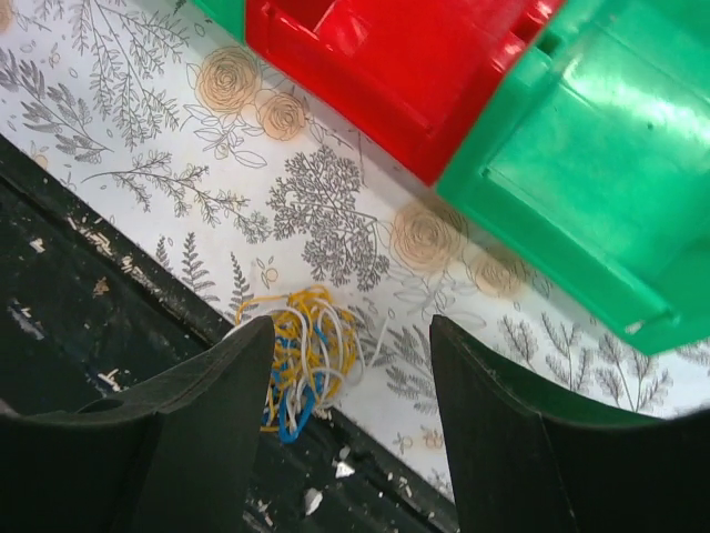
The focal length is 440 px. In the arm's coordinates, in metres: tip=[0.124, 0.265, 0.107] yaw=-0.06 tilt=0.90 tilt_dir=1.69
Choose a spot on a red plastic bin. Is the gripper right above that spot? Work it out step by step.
Red plastic bin: at (411, 69)
Where the gripper would land: (389, 308)
Gap right in the image ≈ 0.011 m
Gap up in the image ≈ 0.127 m
Image right, in the arm's axes = (cos(yaw), sin(yaw)) = (cos(-0.06), sin(-0.06)) = (0.998, -0.060)
Image up, in the arm's axes = (-sin(yaw), cos(yaw)) = (0.060, 0.998)
Move = gap right × image right + gap up × image up = 0.011 × (0.998, -0.060) + 0.127 × (0.060, 0.998) = (0.019, 0.126) m
Goal = tip + move = (0.124, 0.265) + (0.019, 0.126) = (0.143, 0.391) m
Distance to move = √(0.019² + 0.126²) = 0.127 m
Lined up (within 0.02 m)? 0.127 ≥ 0.02, so no
